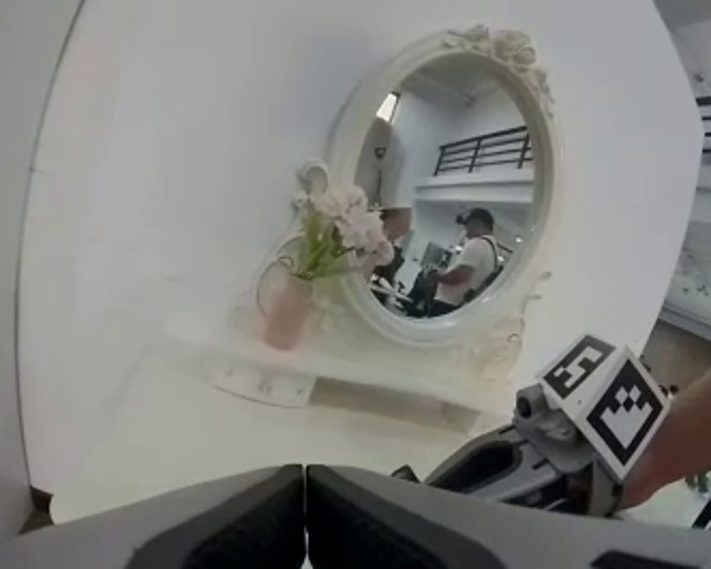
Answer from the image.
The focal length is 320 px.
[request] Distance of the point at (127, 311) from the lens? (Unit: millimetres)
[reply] About 555 millimetres
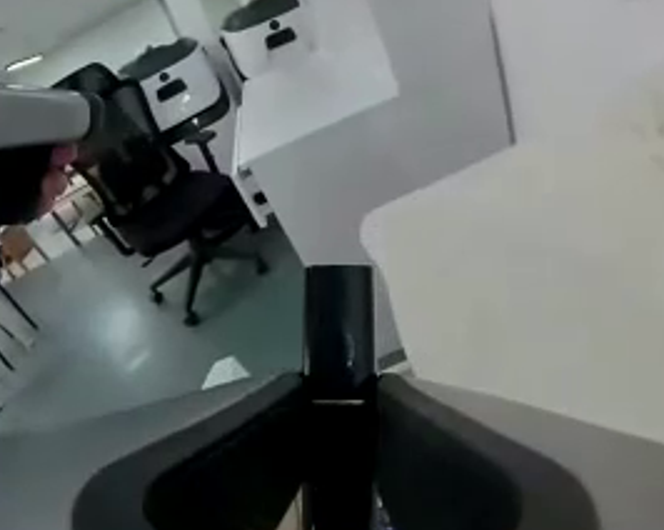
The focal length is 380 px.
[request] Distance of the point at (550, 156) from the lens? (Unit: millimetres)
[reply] About 378 millimetres
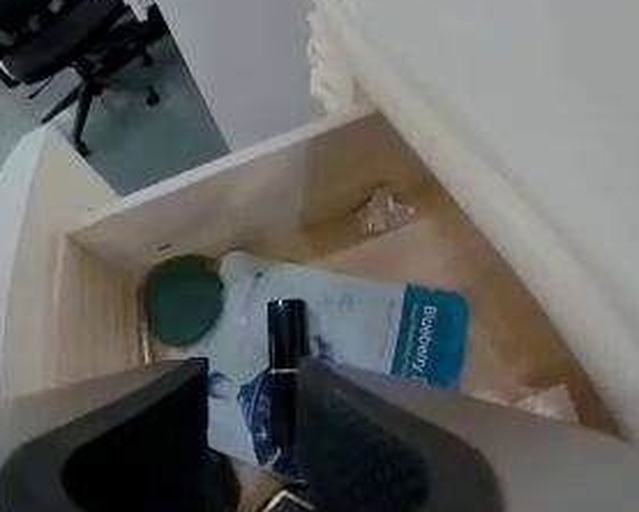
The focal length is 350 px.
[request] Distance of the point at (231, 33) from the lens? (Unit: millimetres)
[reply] About 574 millimetres
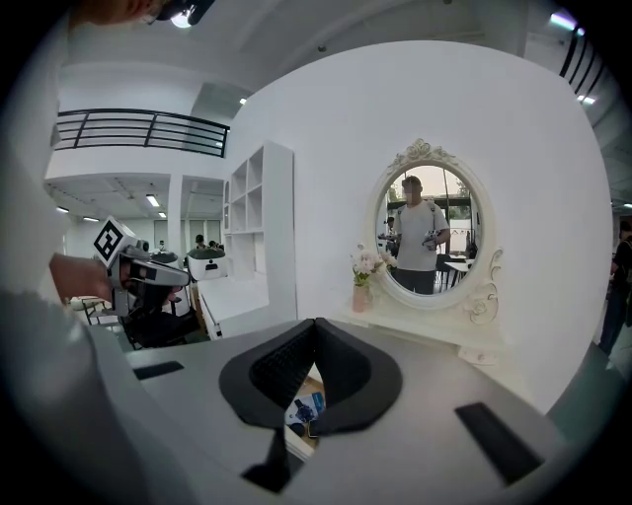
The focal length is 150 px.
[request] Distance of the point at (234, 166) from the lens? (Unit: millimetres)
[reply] About 2045 millimetres
